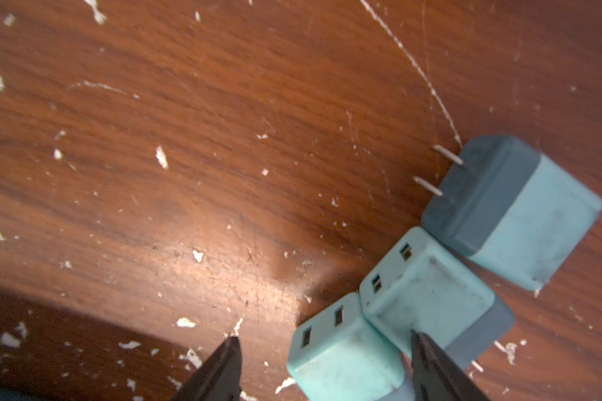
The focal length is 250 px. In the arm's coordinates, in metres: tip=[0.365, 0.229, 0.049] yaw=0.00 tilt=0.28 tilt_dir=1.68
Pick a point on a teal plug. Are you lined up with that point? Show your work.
Teal plug: pixel (509, 210)
Where the gripper would land: (317, 332)
Offset right in the image ≈ 0.066 m
Offset up in the image ≈ 0.052 m
Image right, in the arm's axes = (cos(yaw), sin(yaw)) = (cos(0.00), sin(0.00)) = (1.000, 0.000)
Image up, in the arm's axes = (-sin(yaw), cos(yaw)) = (0.000, 1.000)
Move = offset right × image right + offset up × image up = 0.066 × (1.000, 0.000) + 0.052 × (0.000, 1.000) = (0.066, 0.052) m
Target = tip + move = (0.365, 0.229) + (0.066, 0.052) = (0.431, 0.281) m
Distance to move = √(0.066² + 0.052²) = 0.084 m
Lined up (within 0.02 m)? 0.084 ≥ 0.02, so no
